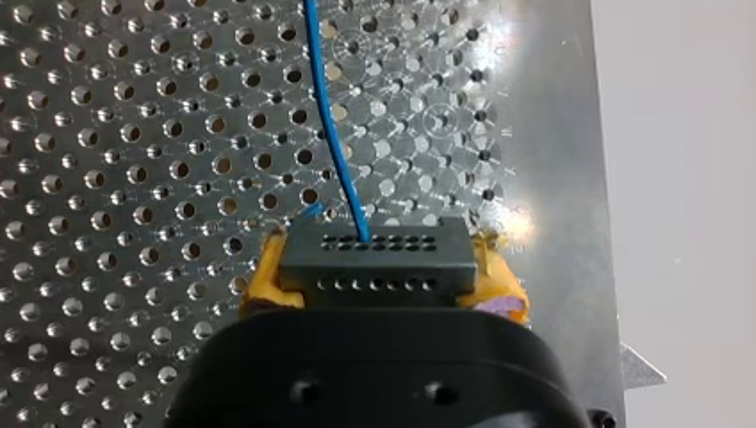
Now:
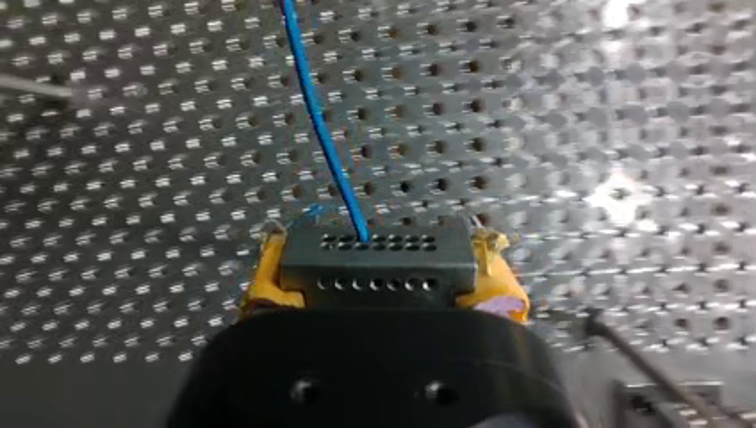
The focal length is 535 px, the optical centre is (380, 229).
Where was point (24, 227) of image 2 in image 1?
out of view
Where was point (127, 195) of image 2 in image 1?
out of view
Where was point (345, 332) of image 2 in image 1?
on the gripper
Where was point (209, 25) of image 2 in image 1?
out of view
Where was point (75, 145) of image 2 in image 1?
out of view
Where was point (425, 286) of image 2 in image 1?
moved
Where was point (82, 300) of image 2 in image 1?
out of view
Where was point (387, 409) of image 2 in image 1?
on the gripper
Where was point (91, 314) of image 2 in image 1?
out of view
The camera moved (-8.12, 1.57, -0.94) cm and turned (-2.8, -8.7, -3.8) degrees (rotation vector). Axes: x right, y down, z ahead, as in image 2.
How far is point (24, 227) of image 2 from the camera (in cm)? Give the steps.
Same point in image 1: out of view, so can't triangulate
Depth by eye ≈ 32.8 cm
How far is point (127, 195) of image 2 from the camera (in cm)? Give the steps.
Same point in image 1: out of view, so can't triangulate
Depth by eye ≈ 32.0 cm
